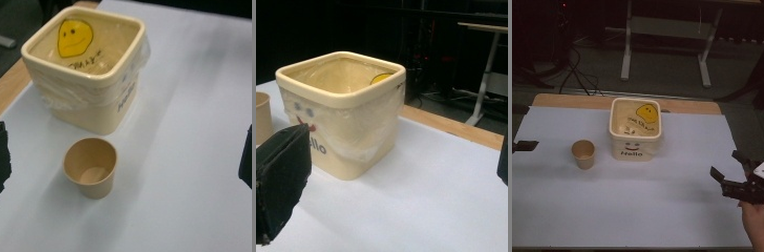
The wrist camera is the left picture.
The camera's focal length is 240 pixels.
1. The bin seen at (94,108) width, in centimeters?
19.7
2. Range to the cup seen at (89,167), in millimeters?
393
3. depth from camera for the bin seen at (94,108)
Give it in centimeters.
36.4
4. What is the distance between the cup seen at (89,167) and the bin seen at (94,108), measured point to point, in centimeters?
10.2
